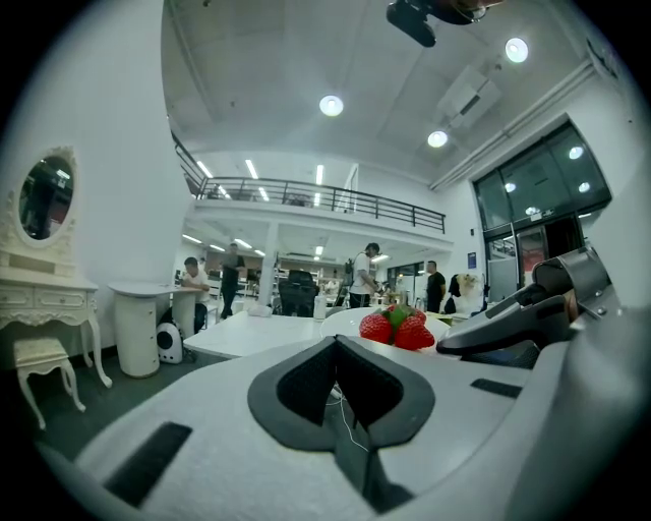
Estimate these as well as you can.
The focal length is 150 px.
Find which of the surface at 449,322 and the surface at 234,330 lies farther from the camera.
Seen from the camera, of the surface at 449,322 and the surface at 234,330 the further one is the surface at 449,322.
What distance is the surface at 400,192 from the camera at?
Relative to the camera, the surface at 400,192 sits at a depth of 4.64 m.
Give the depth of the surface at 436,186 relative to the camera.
The photo places the surface at 436,186 at a depth of 4.68 m.
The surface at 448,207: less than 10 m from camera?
Yep.
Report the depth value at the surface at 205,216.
From the viewpoint of this photo, the surface at 205,216 is 3.43 m away.
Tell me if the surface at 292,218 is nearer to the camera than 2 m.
Nope.
